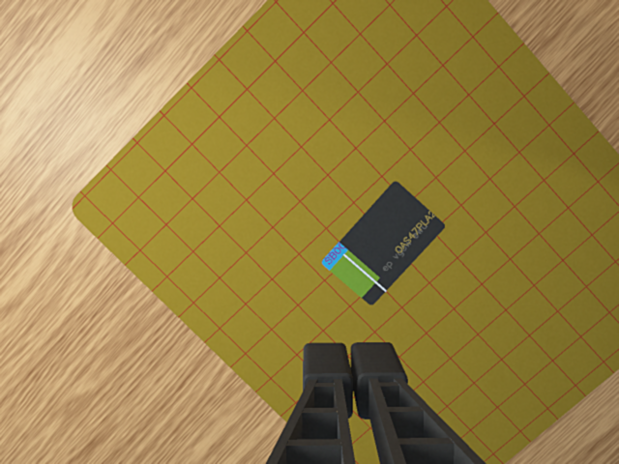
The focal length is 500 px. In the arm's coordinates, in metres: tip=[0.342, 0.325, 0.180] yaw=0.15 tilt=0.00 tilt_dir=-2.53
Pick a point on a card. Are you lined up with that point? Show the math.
Card: at (383, 243)
Spot straight below the gripper: (322, 225)
Offset right in the picture ≈ 0.047 m
Offset up in the picture ≈ -0.014 m
Picture right, in the arm's axes = (cos(yaw), sin(yaw)) = (cos(0.15), sin(0.15)) = (0.989, 0.149)
Picture up, in the arm's axes = (-sin(yaw), cos(yaw)) = (-0.149, 0.989)
Move = offset right × picture right + offset up × picture up = 0.047 × (0.989, 0.149) + (-0.014) × (-0.149, 0.989) = (0.049, -0.007) m
Target = tip + move = (0.342, 0.325) + (0.049, -0.007) = (0.391, 0.318) m
Length of the move = √(0.049² + (-0.007)²) = 0.049 m
Lined up (within 0.02 m)? 0.049 ≥ 0.02, so no
